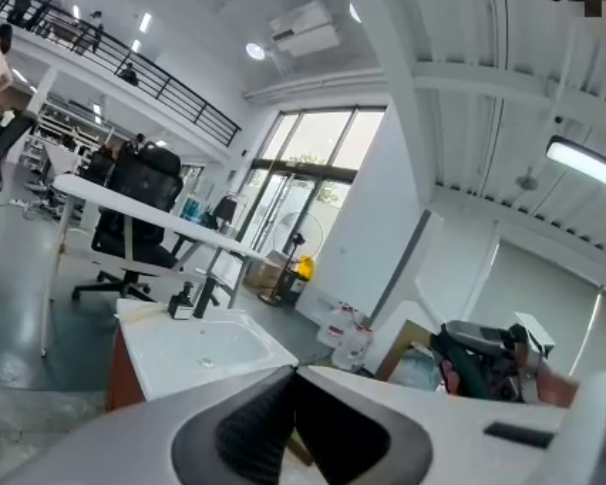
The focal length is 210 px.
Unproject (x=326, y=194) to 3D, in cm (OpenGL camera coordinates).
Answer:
(46.4, 95.7, -420.7)

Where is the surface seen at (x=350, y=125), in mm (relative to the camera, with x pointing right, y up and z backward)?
(1064, 2588, -4467)

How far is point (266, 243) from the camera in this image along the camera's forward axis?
15.119 ft

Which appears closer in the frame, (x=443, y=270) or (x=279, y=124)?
(x=443, y=270)

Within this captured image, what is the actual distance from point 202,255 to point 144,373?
361.9 centimetres

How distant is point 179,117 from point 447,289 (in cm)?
667.0

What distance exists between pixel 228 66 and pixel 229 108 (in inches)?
48.70

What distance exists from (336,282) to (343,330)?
98.8 centimetres

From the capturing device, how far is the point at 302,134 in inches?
205.57

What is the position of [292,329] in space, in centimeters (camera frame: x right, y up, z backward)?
(-12.7, -108.9, -255.1)

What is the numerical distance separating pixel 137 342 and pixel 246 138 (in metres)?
6.484

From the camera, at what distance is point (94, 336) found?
31.21 inches

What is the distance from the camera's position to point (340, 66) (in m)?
4.339

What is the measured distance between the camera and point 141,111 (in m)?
3.989

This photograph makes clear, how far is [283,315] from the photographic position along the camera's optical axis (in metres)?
2.856

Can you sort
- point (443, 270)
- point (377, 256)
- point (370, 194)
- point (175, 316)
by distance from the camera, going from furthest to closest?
point (370, 194), point (377, 256), point (443, 270), point (175, 316)

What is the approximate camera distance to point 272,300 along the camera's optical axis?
3.075 metres

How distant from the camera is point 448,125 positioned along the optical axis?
69.68 inches

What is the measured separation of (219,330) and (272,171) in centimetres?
500.4

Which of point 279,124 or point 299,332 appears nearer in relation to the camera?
point 299,332

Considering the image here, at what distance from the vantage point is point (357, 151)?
4.148 metres

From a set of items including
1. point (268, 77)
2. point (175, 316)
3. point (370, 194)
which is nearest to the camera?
point (175, 316)
